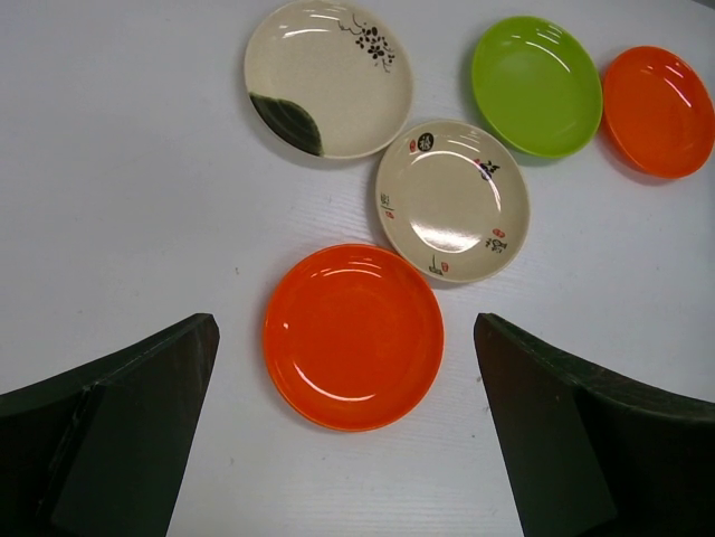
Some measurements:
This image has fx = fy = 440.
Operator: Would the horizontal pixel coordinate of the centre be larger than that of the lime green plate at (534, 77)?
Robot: no
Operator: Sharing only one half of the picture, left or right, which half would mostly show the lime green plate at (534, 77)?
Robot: right
